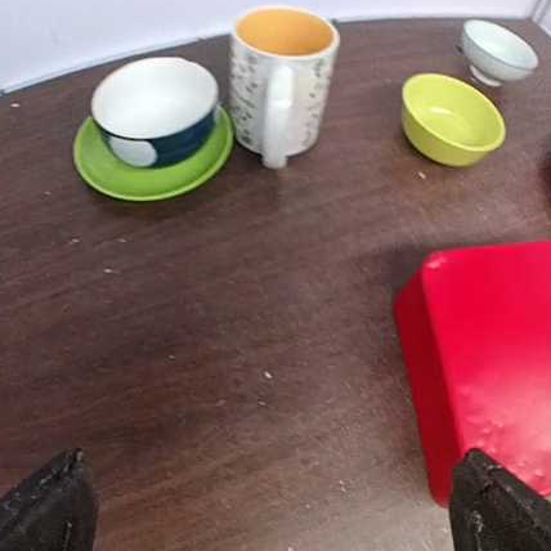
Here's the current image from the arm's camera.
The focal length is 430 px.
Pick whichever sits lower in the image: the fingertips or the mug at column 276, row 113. The fingertips.
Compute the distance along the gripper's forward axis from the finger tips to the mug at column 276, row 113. Roughly 0.257 metres.
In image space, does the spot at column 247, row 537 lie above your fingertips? No.
